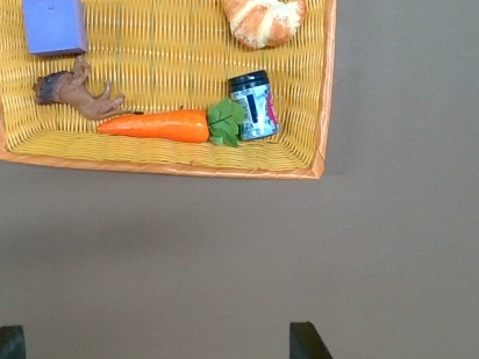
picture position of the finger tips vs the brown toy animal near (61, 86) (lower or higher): lower
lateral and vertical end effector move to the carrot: 0.009 metres to the right, 0.065 metres up
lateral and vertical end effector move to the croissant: 0.099 metres to the right, 0.186 metres up
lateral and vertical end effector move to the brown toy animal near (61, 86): 0.141 metres to the left, 0.112 metres up
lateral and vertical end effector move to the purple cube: 0.139 metres to the left, 0.189 metres up
